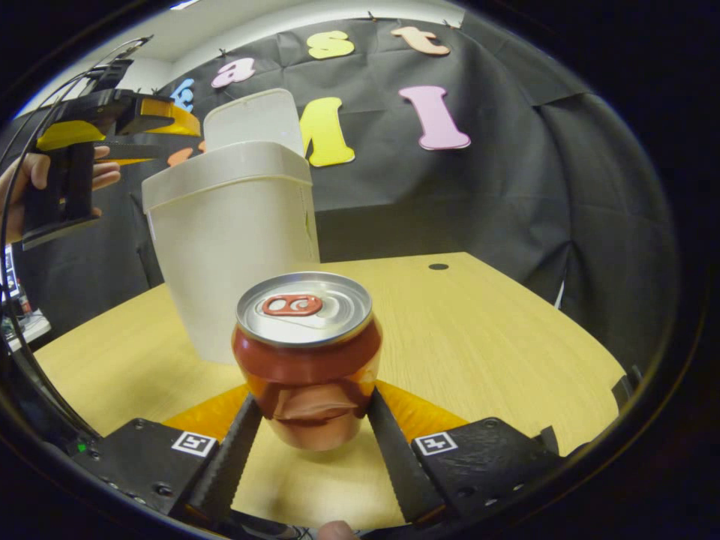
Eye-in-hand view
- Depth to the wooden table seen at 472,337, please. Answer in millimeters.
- Roughly 294 millimetres.
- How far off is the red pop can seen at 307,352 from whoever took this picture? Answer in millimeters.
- Roughly 72 millimetres.
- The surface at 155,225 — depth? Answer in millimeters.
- Roughly 194 millimetres.
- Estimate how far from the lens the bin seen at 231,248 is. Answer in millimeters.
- Roughly 212 millimetres.
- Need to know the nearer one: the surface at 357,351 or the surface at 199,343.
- The surface at 357,351.
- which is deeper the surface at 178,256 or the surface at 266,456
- The surface at 178,256.
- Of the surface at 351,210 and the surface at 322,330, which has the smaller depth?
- The surface at 322,330.
